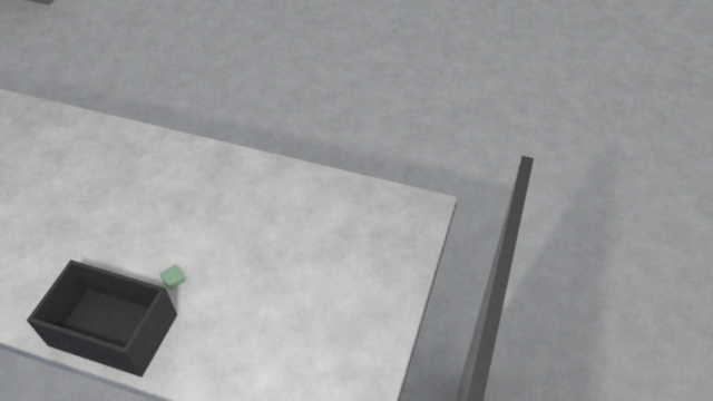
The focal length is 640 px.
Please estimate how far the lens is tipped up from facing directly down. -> 39 degrees
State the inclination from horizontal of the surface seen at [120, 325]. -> 0 degrees
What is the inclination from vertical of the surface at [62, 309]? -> 0 degrees
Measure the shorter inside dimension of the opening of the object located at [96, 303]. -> 10 centimetres
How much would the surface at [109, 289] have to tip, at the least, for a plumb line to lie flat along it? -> 0 degrees
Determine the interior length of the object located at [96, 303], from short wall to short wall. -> 16 centimetres
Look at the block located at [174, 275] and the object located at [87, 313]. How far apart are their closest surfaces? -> 4 centimetres
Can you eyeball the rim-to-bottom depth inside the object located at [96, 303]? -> 8 centimetres
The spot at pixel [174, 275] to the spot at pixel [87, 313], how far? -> 15 centimetres
